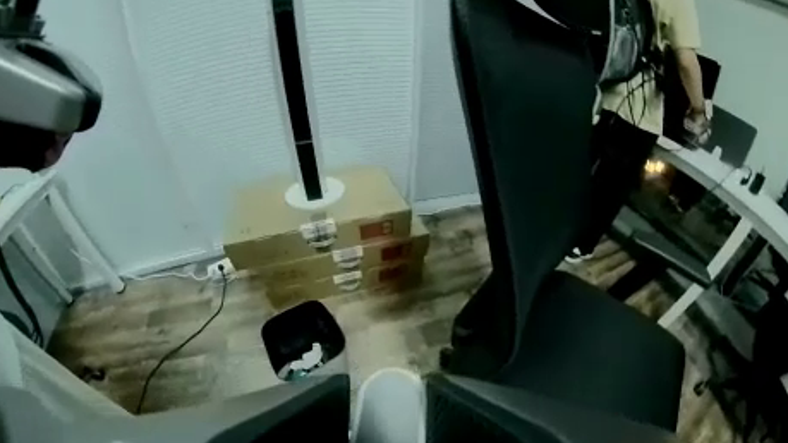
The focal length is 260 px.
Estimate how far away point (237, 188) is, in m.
1.116
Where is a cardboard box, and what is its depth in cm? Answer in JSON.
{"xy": [268, 230], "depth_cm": 86.6}
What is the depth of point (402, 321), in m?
1.052
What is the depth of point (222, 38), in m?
0.716
